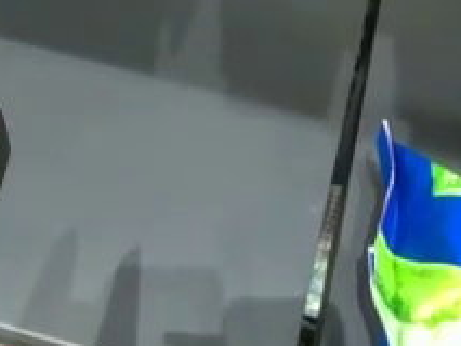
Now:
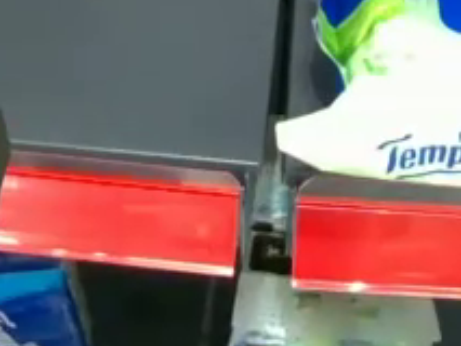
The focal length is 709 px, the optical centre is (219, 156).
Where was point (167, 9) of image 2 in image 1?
[207, 156]
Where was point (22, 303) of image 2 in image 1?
hidden
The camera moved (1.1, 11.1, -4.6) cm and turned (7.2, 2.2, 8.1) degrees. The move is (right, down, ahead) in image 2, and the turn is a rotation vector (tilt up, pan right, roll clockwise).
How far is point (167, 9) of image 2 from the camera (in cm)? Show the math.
Same point in image 1: (207, 156)
Lens distortion: small
With the camera's turn undone = (207, 156) rotated by (-7.2, -2.2, -8.1) degrees = (186, 249)
Parallax in y = 249 - 9 = 240 px
Pixels from centre = 249 - 156 = 93 px
Depth = (focal length * move down - pixels from centre * move ahead) / parallax = (709 * 11.1 - 93 * (-4.6)) / 240 = (7869.9 - (-427.8)) / 240 = 8297.7 / 240 = 34.6 cm
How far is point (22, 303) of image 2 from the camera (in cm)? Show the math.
Same point in image 1: hidden, so can't triangulate
Estimated depth: about 59.8 cm
